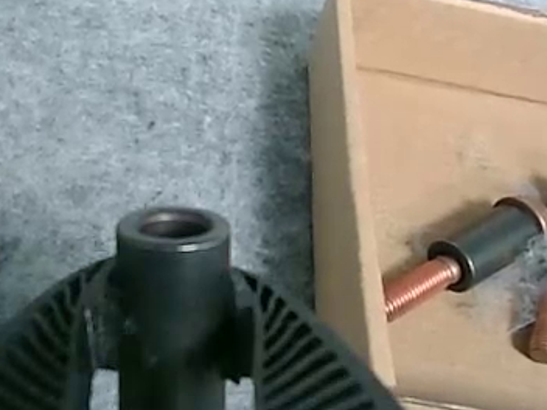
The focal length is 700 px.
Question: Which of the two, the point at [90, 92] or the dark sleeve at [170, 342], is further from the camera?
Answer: point at [90, 92]

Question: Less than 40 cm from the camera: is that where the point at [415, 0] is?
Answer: Yes

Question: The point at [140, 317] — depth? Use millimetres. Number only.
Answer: 113

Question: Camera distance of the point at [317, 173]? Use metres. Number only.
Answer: 0.235

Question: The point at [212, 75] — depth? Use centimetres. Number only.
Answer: 25.9

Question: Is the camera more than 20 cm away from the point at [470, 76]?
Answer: Yes

